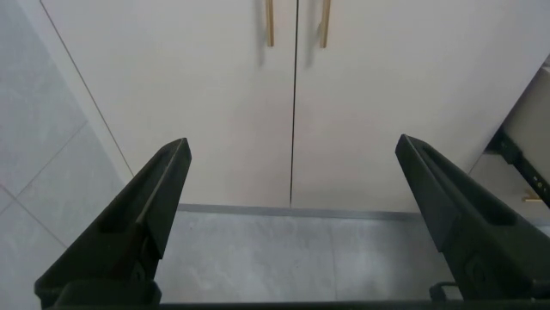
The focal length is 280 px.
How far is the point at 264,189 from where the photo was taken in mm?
695

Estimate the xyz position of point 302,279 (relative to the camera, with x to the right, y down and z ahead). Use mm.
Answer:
(75, 299, 705)

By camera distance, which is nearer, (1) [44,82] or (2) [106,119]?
(1) [44,82]

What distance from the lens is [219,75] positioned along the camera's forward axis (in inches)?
19.23

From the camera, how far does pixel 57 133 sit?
0.502m

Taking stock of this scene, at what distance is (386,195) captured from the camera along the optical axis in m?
0.687

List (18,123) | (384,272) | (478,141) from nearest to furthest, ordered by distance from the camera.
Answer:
(18,123)
(478,141)
(384,272)

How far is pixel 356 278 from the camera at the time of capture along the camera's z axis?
0.701 meters

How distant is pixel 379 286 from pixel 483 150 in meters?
0.392

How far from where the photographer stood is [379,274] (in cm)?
70.7

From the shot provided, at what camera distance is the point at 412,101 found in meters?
0.502

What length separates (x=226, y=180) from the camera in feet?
2.216

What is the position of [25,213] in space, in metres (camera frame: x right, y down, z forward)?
(-0.406, 0.085, 0.454)

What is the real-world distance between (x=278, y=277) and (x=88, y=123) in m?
0.560

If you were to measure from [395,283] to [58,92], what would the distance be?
2.753 feet

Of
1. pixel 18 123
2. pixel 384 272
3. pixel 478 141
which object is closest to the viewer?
pixel 18 123

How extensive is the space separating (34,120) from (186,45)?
0.933 feet

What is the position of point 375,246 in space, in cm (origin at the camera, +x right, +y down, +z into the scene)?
(28.5, 23.5, 76.3)

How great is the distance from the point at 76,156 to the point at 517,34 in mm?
793

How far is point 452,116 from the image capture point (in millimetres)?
519

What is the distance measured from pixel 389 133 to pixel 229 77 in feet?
1.083

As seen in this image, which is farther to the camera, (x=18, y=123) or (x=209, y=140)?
(x=209, y=140)
